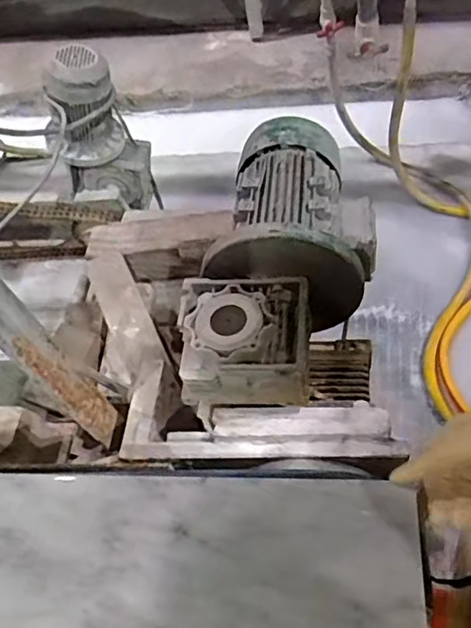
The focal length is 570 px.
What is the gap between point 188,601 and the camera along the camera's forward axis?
0.542 m

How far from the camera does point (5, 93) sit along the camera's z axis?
2.425 m

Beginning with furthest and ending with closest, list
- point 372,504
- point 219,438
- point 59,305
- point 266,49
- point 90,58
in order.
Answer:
point 266,49, point 59,305, point 90,58, point 219,438, point 372,504

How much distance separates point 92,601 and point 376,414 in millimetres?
337

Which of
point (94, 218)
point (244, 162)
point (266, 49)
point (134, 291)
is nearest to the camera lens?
point (244, 162)

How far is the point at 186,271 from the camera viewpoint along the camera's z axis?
111.2 centimetres

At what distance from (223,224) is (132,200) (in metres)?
0.632

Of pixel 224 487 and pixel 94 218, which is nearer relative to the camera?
pixel 224 487

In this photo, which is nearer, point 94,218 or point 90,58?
point 90,58

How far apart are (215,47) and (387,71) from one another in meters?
0.808

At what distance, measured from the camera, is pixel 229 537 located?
0.574m

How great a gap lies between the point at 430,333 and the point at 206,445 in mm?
967

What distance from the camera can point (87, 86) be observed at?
131.3 cm

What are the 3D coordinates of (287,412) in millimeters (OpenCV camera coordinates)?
(60, 112, 654)

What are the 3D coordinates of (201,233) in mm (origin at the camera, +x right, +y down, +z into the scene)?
(-61, -151, 1064)

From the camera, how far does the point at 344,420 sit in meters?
0.638

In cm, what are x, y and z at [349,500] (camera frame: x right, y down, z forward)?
(11.3, 18.4, 56.5)

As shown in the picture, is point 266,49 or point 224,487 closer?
point 224,487

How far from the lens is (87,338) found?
90.1cm

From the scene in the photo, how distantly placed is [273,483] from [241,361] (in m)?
0.127

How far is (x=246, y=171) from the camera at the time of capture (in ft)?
2.464

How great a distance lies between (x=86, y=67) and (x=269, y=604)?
3.869ft

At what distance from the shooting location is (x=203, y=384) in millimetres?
635
